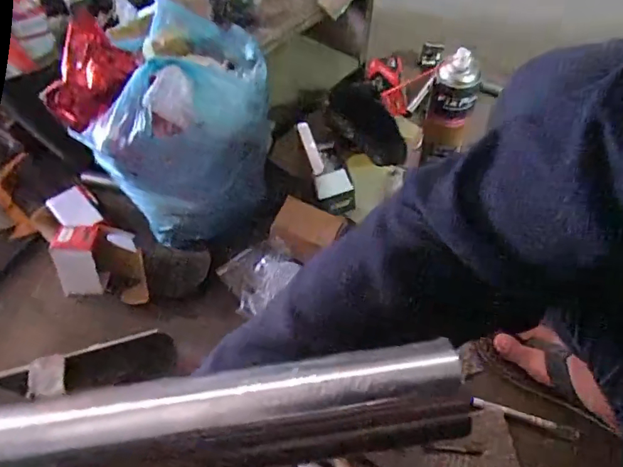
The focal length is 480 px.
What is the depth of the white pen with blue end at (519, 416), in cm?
61.0
